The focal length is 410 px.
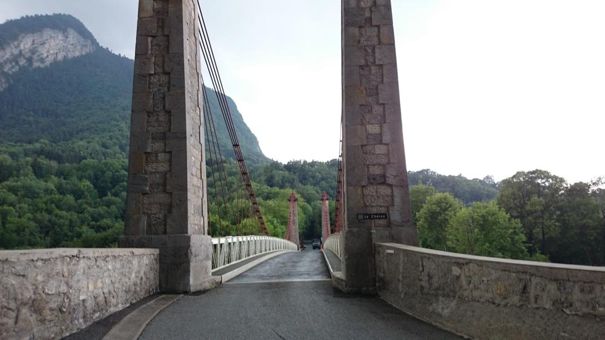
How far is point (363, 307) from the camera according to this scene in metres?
5.00

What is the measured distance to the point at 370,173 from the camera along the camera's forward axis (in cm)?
658

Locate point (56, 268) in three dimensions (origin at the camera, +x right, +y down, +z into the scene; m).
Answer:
(-1.97, 0.79, 3.30)

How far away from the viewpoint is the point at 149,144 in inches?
267

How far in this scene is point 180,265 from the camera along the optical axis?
6262 millimetres

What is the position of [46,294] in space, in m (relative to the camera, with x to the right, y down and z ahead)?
(-1.95, 0.95, 3.16)

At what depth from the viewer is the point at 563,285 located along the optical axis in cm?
245

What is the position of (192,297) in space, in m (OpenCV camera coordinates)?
(-1.58, 1.83, 5.94)

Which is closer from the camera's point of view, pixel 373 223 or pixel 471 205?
pixel 373 223

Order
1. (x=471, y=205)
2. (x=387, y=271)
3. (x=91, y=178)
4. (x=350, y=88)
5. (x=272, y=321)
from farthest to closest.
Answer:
(x=471, y=205) → (x=91, y=178) → (x=350, y=88) → (x=387, y=271) → (x=272, y=321)

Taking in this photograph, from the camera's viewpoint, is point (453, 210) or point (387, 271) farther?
point (453, 210)

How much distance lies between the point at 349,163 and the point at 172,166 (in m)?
2.84

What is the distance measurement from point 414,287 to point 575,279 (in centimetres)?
219

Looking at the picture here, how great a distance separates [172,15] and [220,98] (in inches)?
228

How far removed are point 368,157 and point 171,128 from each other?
3237 millimetres

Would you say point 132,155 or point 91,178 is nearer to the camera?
point 132,155

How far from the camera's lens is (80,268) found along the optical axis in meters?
3.72

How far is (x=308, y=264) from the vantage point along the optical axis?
13461 mm

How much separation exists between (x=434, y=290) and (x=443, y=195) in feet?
145

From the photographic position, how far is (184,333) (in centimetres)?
383

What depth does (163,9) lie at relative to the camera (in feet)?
23.4

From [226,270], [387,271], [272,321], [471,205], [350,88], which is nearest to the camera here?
[272,321]

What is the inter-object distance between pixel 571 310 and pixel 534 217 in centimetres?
4238
